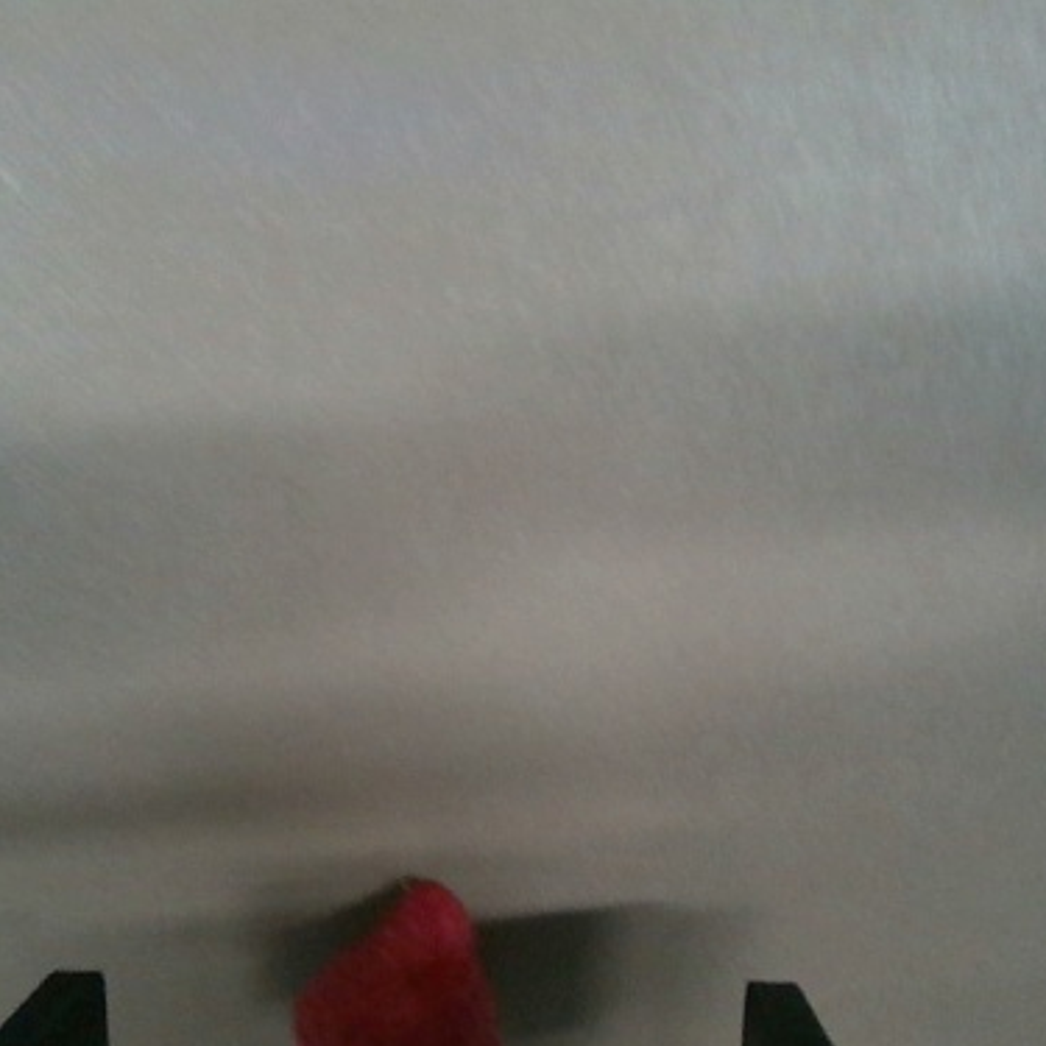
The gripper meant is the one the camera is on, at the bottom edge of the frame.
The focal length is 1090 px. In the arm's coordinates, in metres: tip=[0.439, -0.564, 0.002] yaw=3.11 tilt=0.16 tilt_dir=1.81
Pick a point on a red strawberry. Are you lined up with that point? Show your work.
Red strawberry: pixel (394, 1025)
Going straight down, the gripper lands at: (426, 1042)
Gap right in the image ≈ -0.003 m
Gap up in the image ≈ 0.010 m
Image right, in the arm's axes = (cos(yaw), sin(yaw)) = (cos(3.11), sin(3.11)) = (-1.000, 0.032)
Image up, in the arm's axes = (-sin(yaw), cos(yaw)) = (-0.032, -1.000)
Move = gap right × image right + gap up × image up = -0.003 × (-1.000, 0.032) + 0.010 × (-0.032, -1.000) = (0.003, -0.010) m
Target = tip + move = (0.439, -0.564) + (0.003, -0.010) = (0.442, -0.574) m
Length of the move = √(0.003² + (-0.010)²) = 0.010 m
Lined up (within 0.02 m)? 0.010 < 0.02, so yes
